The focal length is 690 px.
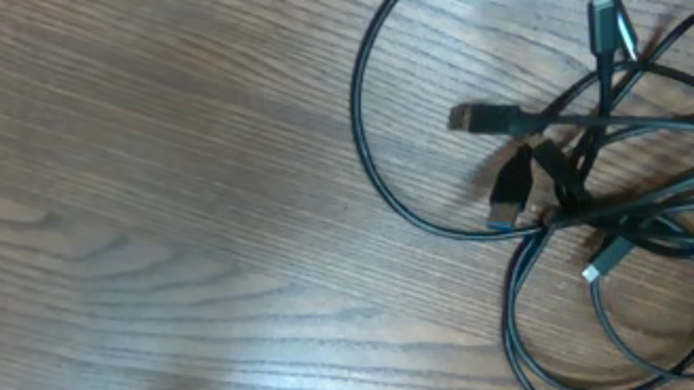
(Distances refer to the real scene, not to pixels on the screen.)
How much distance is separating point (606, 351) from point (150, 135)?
27.8 centimetres

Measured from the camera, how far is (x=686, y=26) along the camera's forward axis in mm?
347

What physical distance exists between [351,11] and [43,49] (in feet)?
0.50

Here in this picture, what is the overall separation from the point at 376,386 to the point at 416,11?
0.675ft

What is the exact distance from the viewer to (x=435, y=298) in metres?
0.38

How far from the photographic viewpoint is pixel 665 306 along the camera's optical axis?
384mm

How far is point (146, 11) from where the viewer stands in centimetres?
33.7

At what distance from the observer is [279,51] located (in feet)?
1.13

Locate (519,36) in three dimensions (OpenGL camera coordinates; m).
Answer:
(0.086, 0.079, -0.348)

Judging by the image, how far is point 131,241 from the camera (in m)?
0.36

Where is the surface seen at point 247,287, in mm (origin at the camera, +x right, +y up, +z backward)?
(-54, -51, -371)

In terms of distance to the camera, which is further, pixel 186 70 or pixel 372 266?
pixel 372 266

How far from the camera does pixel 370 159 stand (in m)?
0.36

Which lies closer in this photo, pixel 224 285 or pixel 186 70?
pixel 186 70

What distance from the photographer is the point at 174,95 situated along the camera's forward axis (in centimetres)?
34.7

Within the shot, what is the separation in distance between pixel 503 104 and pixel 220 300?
18.3 centimetres

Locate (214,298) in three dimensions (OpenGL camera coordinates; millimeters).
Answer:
(-73, -57, -372)

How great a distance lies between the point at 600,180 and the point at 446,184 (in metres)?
0.08

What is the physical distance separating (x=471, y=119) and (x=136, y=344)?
0.721 ft

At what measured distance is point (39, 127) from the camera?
0.35m

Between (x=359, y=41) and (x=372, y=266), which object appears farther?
(x=372, y=266)
